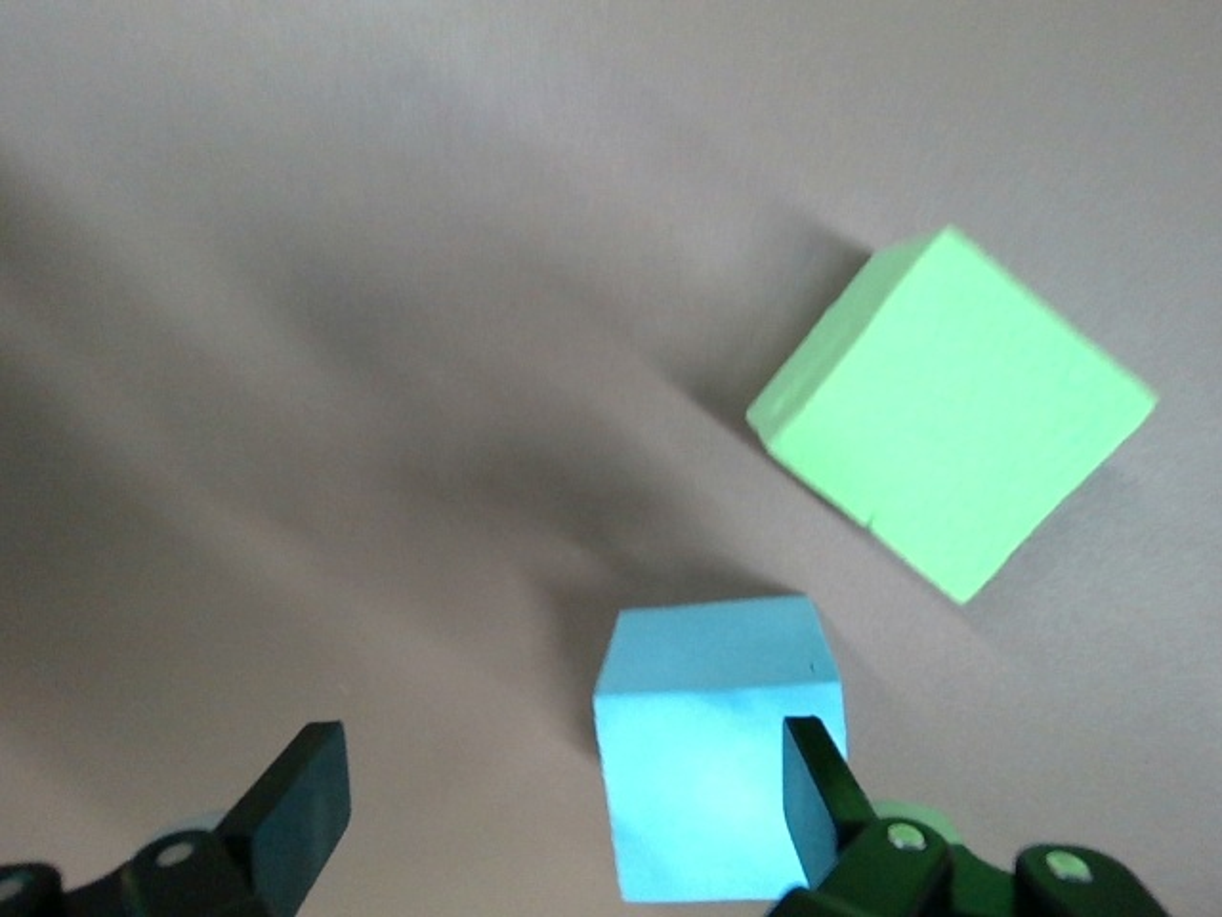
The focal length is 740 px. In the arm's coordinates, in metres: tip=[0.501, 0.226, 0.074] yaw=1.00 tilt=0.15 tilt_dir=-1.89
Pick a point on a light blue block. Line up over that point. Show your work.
Light blue block: at (701, 682)
Where the gripper would land: (598, 652)
Offset right in the image ≈ 0.029 m
Offset up in the image ≈ 0.001 m
Image right, in the arm's axes = (cos(yaw), sin(yaw)) = (cos(1.00), sin(1.00)) = (0.540, 0.841)
Image up, in the arm's axes = (-sin(yaw), cos(yaw)) = (-0.841, 0.540)
Move = offset right · image right + offset up · image up = 0.029 · (0.540, 0.841) + 0.001 · (-0.841, 0.540) = (0.015, 0.025) m
Target = tip + move = (0.501, 0.226) + (0.015, 0.025) = (0.516, 0.251) m
Distance to move = √(0.015² + 0.025²) = 0.029 m
Lined up before the move (within 0.02 m)? 0.029 ≥ 0.02, so no
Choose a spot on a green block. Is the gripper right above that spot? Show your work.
Green block: at (944, 405)
Where the gripper would land: (598, 652)
Offset right in the image ≈ 0.082 m
Offset up in the image ≈ 0.070 m
Image right, in the arm's axes = (cos(yaw), sin(yaw)) = (cos(1.00), sin(1.00)) = (0.540, 0.841)
Image up, in the arm's axes = (-sin(yaw), cos(yaw)) = (-0.841, 0.540)
Move = offset right · image right + offset up · image up = 0.082 · (0.540, 0.841) + 0.070 · (-0.841, 0.540) = (-0.015, 0.107) m
Target = tip + move = (0.501, 0.226) + (-0.015, 0.107) = (0.486, 0.333) m
Distance to move = √((-0.015)² + 0.107²) = 0.108 m
Lined up (within 0.02 m)? 0.108 ≥ 0.02, so no
